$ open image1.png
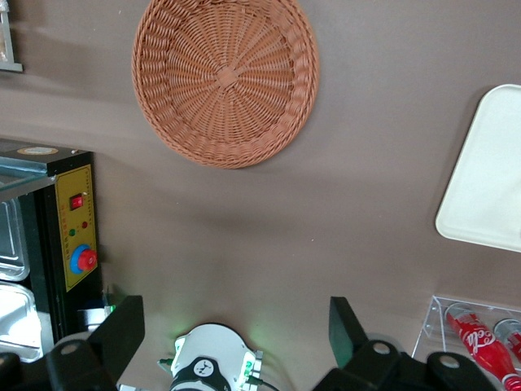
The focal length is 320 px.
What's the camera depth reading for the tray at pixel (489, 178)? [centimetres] 53 centimetres.
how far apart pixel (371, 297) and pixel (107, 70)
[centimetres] 65 centimetres.
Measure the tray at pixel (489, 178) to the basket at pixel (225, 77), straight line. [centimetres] 47 centimetres.
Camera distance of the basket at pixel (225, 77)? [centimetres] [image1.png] 52 centimetres.
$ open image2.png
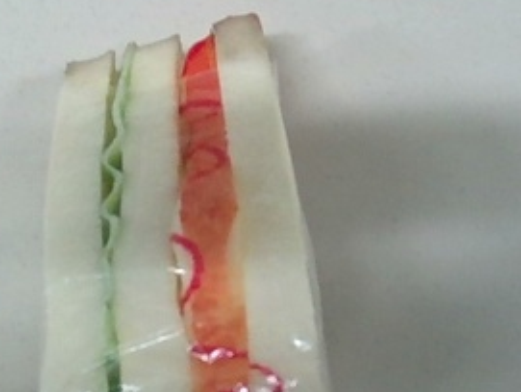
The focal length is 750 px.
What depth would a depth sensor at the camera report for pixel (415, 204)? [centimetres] 20 centimetres.
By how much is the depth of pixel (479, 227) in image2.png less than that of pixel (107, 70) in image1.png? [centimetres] 35 centimetres.
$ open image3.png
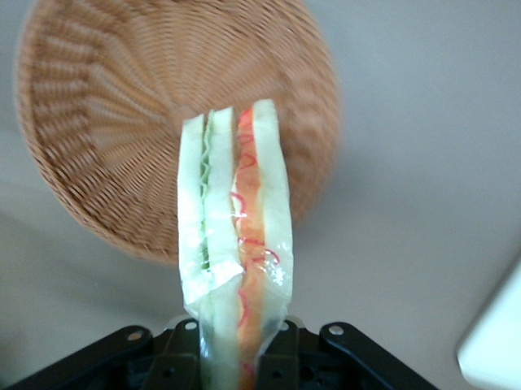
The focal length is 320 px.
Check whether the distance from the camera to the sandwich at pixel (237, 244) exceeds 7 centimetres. Yes.
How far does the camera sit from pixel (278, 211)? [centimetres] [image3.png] 13 centimetres.
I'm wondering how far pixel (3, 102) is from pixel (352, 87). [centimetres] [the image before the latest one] 9 centimetres.
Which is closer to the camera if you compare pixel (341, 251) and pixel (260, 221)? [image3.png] Pixel (260, 221).
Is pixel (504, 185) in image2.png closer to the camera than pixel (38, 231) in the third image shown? Yes.
